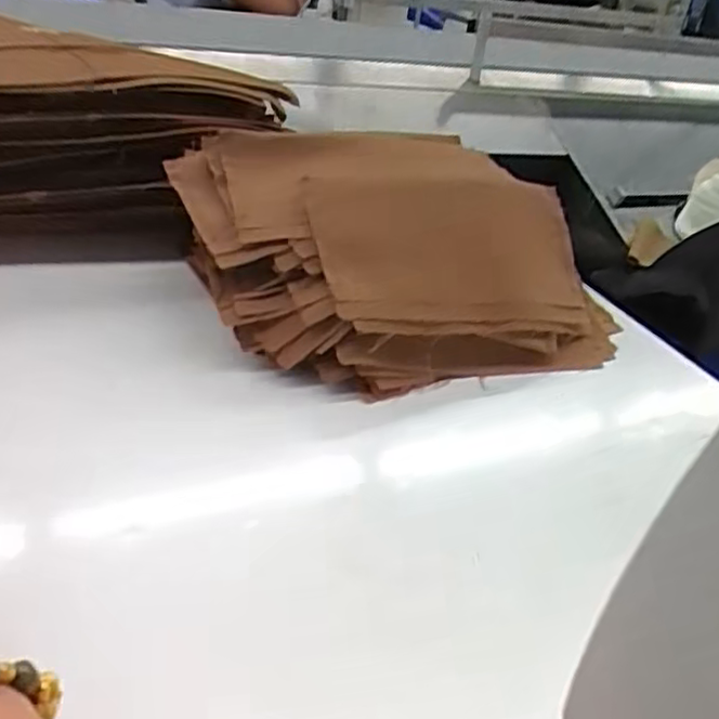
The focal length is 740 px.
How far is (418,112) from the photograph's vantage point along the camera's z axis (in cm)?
106.8

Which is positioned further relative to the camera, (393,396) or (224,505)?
(224,505)

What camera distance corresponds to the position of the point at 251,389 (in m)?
0.458

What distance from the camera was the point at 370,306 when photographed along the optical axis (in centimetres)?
44.2

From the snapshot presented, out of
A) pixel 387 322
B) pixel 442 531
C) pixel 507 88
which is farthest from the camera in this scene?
pixel 507 88

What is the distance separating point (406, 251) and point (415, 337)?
5.4 cm

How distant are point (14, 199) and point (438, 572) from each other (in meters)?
0.398

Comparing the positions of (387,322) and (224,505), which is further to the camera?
(224,505)

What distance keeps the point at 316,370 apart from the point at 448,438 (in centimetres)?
9.7

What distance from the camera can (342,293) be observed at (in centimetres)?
43.8

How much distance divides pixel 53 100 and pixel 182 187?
0.118 metres

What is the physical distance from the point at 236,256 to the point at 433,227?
5.03 inches

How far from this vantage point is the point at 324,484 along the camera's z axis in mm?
500

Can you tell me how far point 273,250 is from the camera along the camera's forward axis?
458 mm

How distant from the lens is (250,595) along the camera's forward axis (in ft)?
1.787

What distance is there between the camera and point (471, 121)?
1095 mm

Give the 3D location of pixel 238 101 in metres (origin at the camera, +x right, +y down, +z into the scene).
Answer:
(-0.097, -0.207, 0.590)

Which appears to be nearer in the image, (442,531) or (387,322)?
(387,322)

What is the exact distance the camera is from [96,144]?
1.751 ft

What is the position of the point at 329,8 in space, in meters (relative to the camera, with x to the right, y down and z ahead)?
(-0.082, -0.964, 2.025)

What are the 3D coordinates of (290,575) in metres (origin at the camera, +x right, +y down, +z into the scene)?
(-0.050, 0.157, 0.537)

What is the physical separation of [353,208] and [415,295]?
0.218 feet

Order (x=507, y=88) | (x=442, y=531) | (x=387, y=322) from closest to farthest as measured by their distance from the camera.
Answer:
(x=387, y=322) < (x=442, y=531) < (x=507, y=88)
